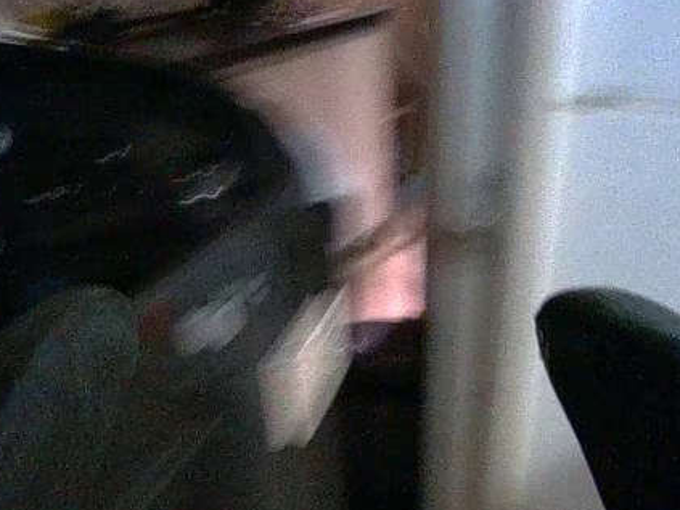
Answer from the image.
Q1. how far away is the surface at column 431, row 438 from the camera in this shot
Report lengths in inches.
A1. The camera is separated from the surface at column 431, row 438 by 17.4 inches.

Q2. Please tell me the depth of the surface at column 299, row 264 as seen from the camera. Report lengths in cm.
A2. The range from the camera to the surface at column 299, row 264 is 26.7 centimeters.

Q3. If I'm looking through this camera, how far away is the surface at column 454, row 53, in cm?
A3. The camera sees the surface at column 454, row 53 at a depth of 31.9 centimeters.

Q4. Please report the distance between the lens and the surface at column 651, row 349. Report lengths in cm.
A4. The surface at column 651, row 349 appears at a camera distance of 7.9 centimeters.

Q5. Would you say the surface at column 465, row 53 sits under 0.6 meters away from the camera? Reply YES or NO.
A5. YES.

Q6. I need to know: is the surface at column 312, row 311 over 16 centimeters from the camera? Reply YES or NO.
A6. YES.

